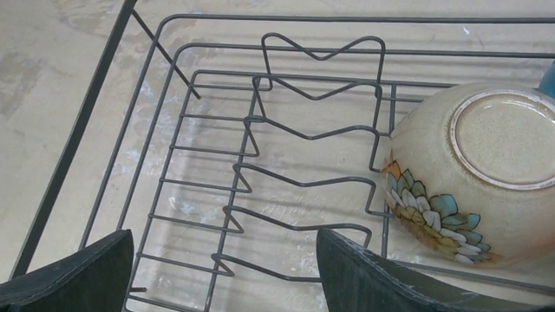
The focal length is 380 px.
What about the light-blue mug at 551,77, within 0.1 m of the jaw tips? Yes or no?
no
